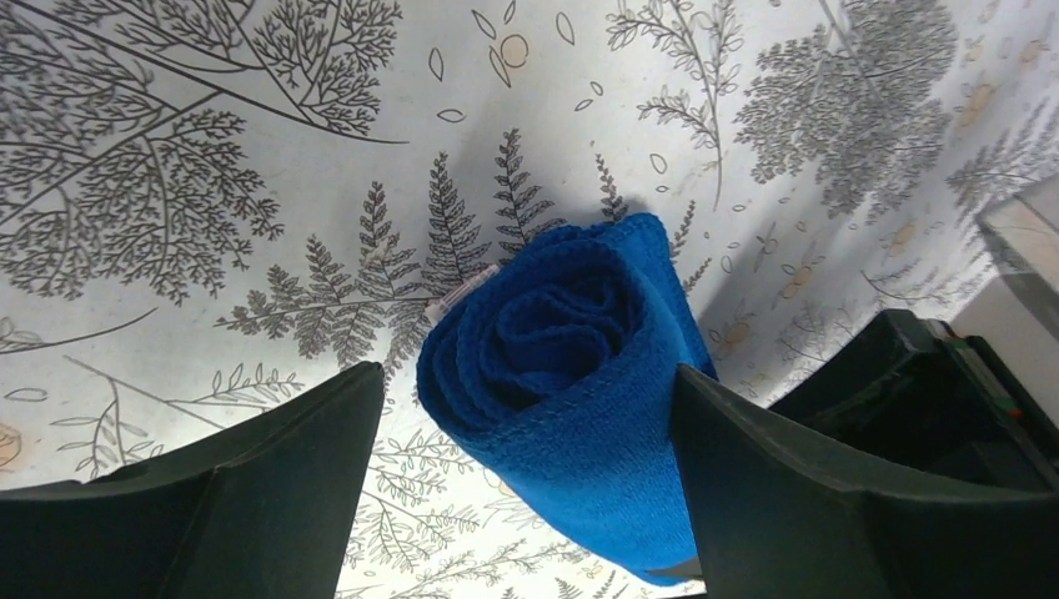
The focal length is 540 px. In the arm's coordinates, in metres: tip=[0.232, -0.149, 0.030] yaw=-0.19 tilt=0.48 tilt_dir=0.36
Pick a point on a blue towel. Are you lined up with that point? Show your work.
Blue towel: at (553, 355)
Where the gripper would land: (522, 375)
Offset right in the image ≈ 0.008 m
Offset up in the image ≈ 0.008 m
Image right, in the arm's axes = (cos(yaw), sin(yaw)) = (cos(-0.19), sin(-0.19)) = (0.982, -0.189)
Image up, in the arm's axes = (-sin(yaw), cos(yaw)) = (0.189, 0.982)
Move = offset right · image right + offset up · image up = 0.008 · (0.982, -0.189) + 0.008 · (0.189, 0.982) = (0.009, 0.006) m
New position = tip + move = (0.232, -0.149) + (0.009, 0.006) = (0.241, -0.143) m
Length of the move = √(0.009² + 0.006²) = 0.011 m
Lined up (within 0.02 m)? 0.011 < 0.02, so yes
